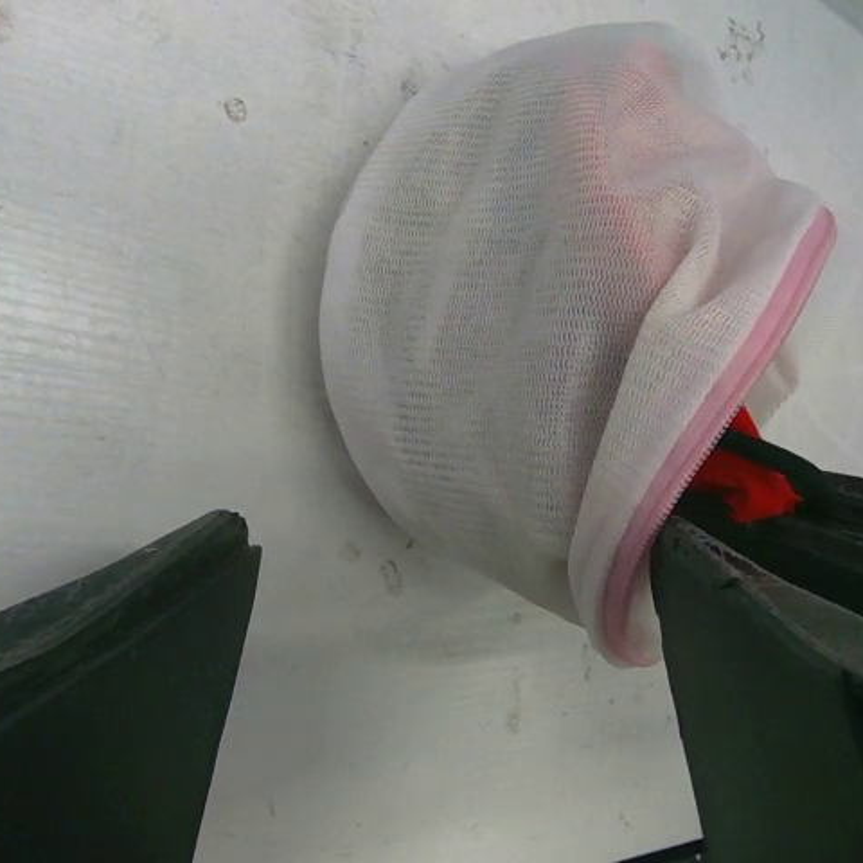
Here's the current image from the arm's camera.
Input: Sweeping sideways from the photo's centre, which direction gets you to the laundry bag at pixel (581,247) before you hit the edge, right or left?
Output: Right
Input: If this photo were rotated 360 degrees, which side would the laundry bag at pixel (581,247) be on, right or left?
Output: Right
